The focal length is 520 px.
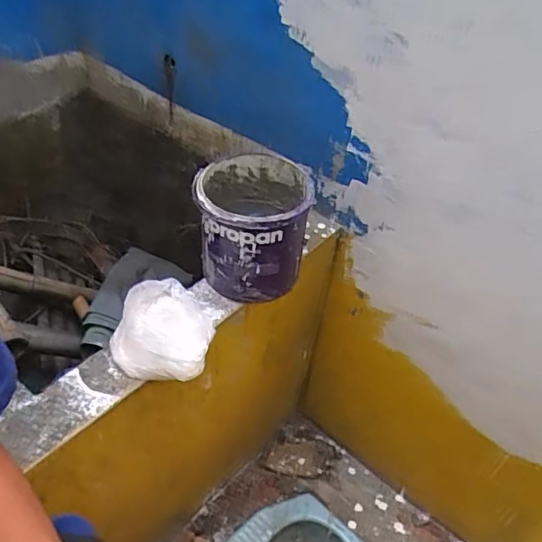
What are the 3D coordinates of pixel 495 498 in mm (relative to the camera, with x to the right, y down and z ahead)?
(475, 482, 1110)

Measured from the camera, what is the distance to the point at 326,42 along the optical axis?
0.811 meters

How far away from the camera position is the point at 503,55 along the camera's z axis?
644 millimetres

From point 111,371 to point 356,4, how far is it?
2.092ft

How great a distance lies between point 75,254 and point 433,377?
1.077 meters

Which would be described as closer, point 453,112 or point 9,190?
point 453,112

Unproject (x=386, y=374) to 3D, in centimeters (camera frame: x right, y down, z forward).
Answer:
(25.5, 22.8, 115.3)

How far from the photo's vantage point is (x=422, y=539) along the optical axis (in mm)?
1287

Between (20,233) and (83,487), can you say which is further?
(20,233)

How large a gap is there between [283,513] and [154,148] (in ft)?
3.175

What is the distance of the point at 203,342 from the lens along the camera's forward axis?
76.9 centimetres

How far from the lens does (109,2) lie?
1.150m

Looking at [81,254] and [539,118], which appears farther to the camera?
[81,254]

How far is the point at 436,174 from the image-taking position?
2.722 feet

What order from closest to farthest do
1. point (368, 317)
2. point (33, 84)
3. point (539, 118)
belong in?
point (539, 118)
point (368, 317)
point (33, 84)

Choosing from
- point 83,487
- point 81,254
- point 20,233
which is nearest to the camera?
point 83,487

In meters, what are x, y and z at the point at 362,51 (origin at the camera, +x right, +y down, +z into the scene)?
(0.134, -0.326, 0.781)

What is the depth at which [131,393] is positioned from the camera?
0.738 meters

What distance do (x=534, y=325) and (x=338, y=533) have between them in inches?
29.71

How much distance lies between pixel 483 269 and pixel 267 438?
77.7cm

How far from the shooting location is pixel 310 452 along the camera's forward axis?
1407 millimetres

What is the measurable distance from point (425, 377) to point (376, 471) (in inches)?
17.50

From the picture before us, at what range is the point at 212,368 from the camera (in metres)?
0.909
